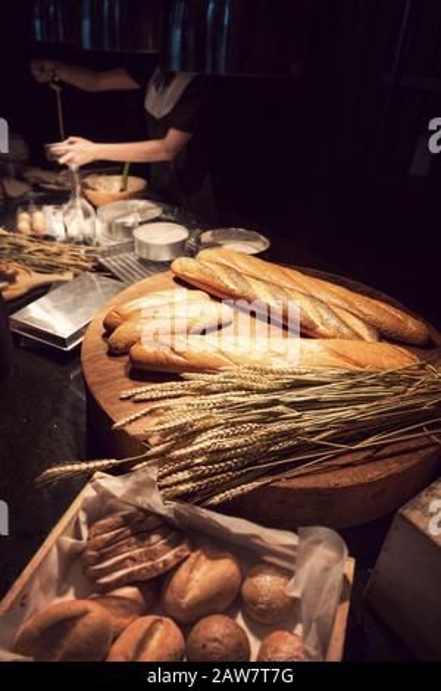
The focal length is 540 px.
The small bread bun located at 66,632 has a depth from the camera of 0.598 m.
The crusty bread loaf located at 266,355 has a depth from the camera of 0.891 m.
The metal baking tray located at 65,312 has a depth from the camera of 1.110 m.
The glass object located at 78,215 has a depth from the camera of 1.402 m.
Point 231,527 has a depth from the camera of 0.679 m.
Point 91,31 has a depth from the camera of 0.895 m.
